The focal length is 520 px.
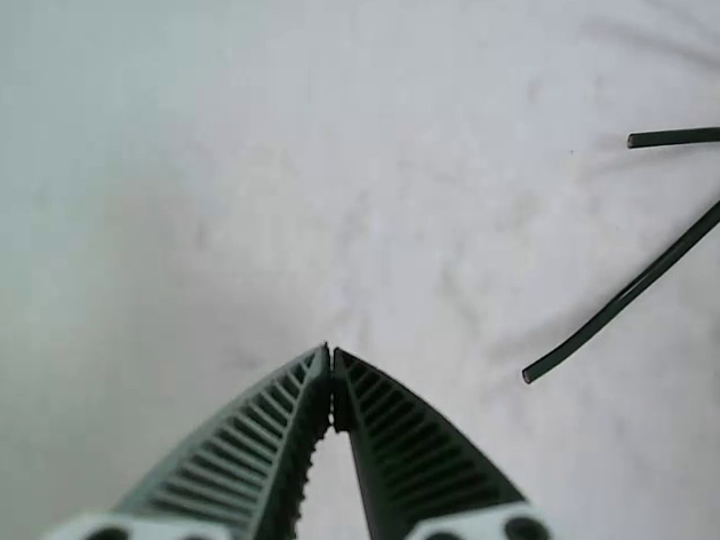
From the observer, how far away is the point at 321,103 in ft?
0.602

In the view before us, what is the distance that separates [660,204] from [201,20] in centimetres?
17.3

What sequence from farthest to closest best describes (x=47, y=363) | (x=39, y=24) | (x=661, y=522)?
(x=39, y=24), (x=47, y=363), (x=661, y=522)

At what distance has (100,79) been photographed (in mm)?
194

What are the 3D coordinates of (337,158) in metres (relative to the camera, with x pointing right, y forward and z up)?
(-0.008, 0.179, 0.039)

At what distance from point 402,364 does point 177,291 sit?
7.9 cm

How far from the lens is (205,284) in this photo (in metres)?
0.174

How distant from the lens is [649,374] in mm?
157

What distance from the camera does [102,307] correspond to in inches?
6.90

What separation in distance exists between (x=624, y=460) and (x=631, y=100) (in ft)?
0.372

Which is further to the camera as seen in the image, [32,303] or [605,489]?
[32,303]

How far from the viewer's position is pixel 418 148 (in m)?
0.177

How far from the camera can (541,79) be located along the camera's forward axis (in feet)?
0.584

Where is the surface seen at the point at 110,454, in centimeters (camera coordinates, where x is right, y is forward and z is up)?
(-8.0, 16.6, -5.9)

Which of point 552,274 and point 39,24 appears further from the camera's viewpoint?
point 39,24

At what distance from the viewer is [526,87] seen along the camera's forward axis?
178 millimetres

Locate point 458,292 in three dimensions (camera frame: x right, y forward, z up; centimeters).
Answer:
(3.1, 16.6, -0.7)

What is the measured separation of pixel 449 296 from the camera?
0.166 m

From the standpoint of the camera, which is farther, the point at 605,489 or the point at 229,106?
the point at 229,106

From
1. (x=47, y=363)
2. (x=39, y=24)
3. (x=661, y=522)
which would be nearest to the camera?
(x=661, y=522)

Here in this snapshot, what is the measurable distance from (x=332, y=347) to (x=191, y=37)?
128 mm

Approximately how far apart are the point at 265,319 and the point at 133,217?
0.061 meters

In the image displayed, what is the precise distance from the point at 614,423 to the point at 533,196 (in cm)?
7.3
